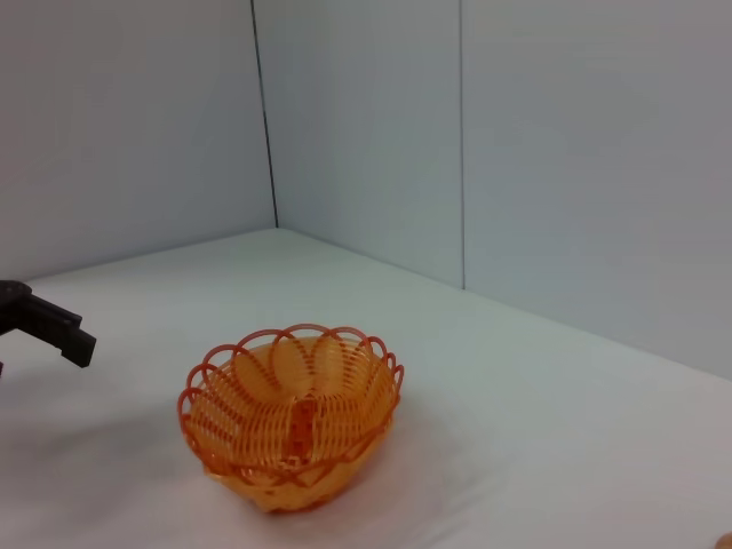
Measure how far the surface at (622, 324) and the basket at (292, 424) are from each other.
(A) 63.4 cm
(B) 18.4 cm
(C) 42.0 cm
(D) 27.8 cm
D
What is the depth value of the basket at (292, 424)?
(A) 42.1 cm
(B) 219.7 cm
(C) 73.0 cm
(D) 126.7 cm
A
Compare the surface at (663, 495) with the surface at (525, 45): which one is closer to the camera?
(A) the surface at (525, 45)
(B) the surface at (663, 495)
B
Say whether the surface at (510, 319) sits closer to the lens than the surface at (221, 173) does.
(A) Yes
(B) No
A
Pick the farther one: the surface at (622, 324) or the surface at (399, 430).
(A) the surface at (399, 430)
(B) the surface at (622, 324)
B
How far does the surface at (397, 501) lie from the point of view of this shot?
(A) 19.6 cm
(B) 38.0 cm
B
